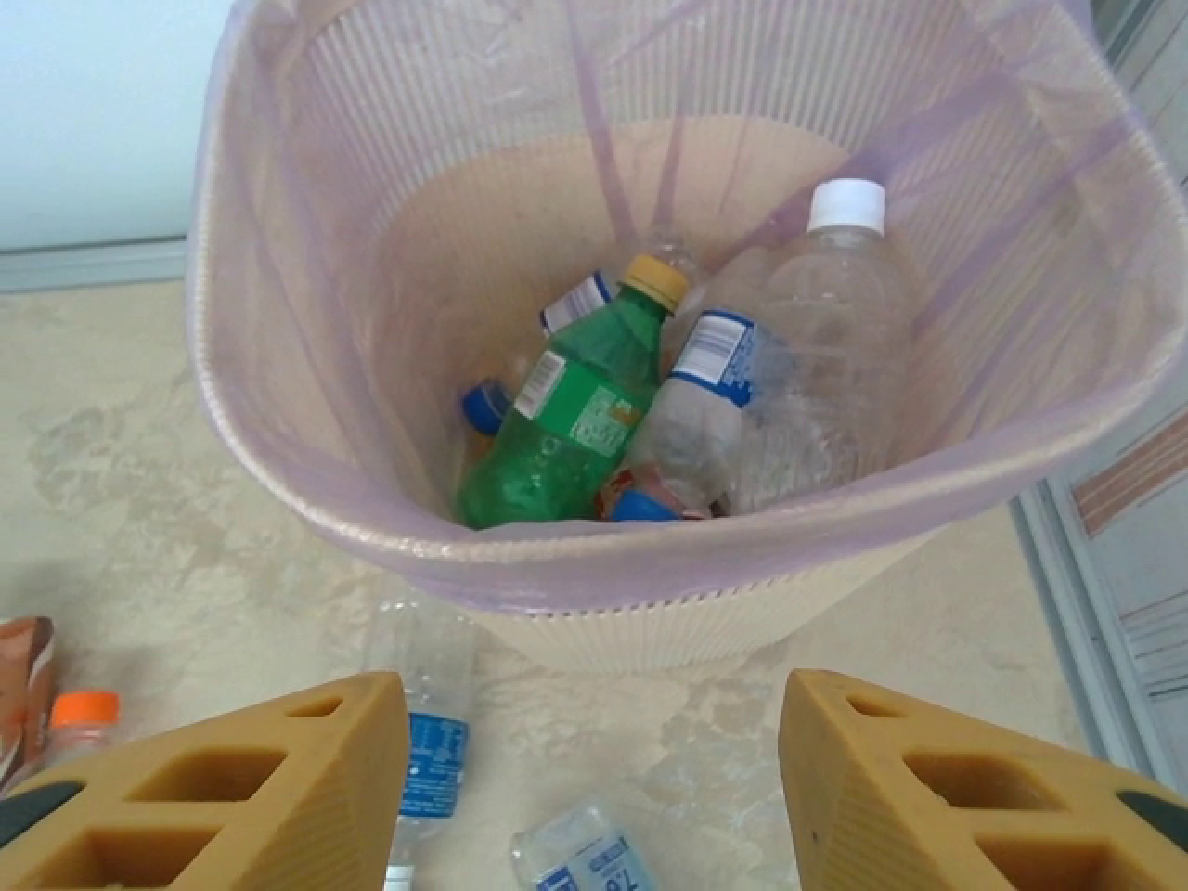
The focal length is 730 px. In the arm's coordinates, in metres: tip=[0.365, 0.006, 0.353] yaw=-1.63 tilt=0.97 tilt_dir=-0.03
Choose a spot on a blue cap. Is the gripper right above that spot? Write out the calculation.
Blue cap: pixel (485, 403)
Where the gripper would land: (626, 808)
Error right in the picture ~ -0.077 m
Error up in the picture ~ 0.208 m
Picture right, in the arm's axes = (cos(yaw), sin(yaw)) = (cos(-1.63), sin(-1.63)) = (-0.059, -0.998)
Picture up, in the arm's axes = (-sin(yaw), cos(yaw)) = (0.998, -0.059)
Move = error right * picture right + error up * picture up = -0.077 * (-0.059, -0.998) + 0.208 * (0.998, -0.059) = (0.212, 0.065) m
Goal = tip + move = (0.365, 0.006) + (0.212, 0.065) = (0.577, 0.071) m
Length of the move = sqrt(0.212**2 + 0.065**2) = 0.222 m
Lined up (within 0.02 m)? 0.222 >= 0.02, so no
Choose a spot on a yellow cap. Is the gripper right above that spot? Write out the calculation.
Yellow cap: pixel (650, 273)
Where the gripper would land: (626, 808)
Error right in the picture ~ 0.017 m
Error up in the picture ~ 0.219 m
Picture right, in the arm's axes = (cos(yaw), sin(yaw)) = (cos(-1.63), sin(-1.63)) = (-0.059, -0.998)
Picture up, in the arm's axes = (-sin(yaw), cos(yaw)) = (0.998, -0.059)
Move = error right * picture right + error up * picture up = 0.017 * (-0.059, -0.998) + 0.219 * (0.998, -0.059) = (0.218, -0.030) m
Goal = tip + move = (0.365, 0.006) + (0.218, -0.030) = (0.583, -0.024) m
Length of the move = sqrt(0.218**2 + (-0.030)**2) = 0.220 m
Lined up (within 0.02 m)? 0.220 >= 0.02, so no
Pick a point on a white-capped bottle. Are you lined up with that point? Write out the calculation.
White-capped bottle: pixel (418, 639)
Where the gripper would land: (626, 808)
Error right in the picture ~ -0.111 m
Error up in the picture ~ 0.081 m
Picture right, in the arm's axes = (cos(yaw), sin(yaw)) = (cos(-1.63), sin(-1.63)) = (-0.059, -0.998)
Picture up, in the arm's axes = (-sin(yaw), cos(yaw)) = (0.998, -0.059)
Move = error right * picture right + error up * picture up = -0.111 * (-0.059, -0.998) + 0.081 * (0.998, -0.059) = (0.087, 0.106) m
Goal = tip + move = (0.365, 0.006) + (0.087, 0.106) = (0.452, 0.112) m
Length of the move = sqrt(0.087**2 + 0.106**2) = 0.137 m
Lined up (within 0.02 m)? 0.137 >= 0.02, so no
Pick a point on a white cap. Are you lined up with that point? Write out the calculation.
White cap: pixel (843, 203)
Where the gripper would land: (626, 808)
Error right in the picture ~ 0.095 m
Error up in the picture ~ 0.215 m
Picture right, in the arm's axes = (cos(yaw), sin(yaw)) = (cos(-1.63), sin(-1.63)) = (-0.059, -0.998)
Picture up, in the arm's axes = (-sin(yaw), cos(yaw)) = (0.998, -0.059)
Move = error right * picture right + error up * picture up = 0.095 * (-0.059, -0.998) + 0.215 * (0.998, -0.059) = (0.209, -0.107) m
Goal = tip + move = (0.365, 0.006) + (0.209, -0.107) = (0.574, -0.101) m
Length of the move = sqrt(0.209**2 + (-0.107)**2) = 0.235 m
Lined up (within 0.02 m)? 0.235 >= 0.02, so no
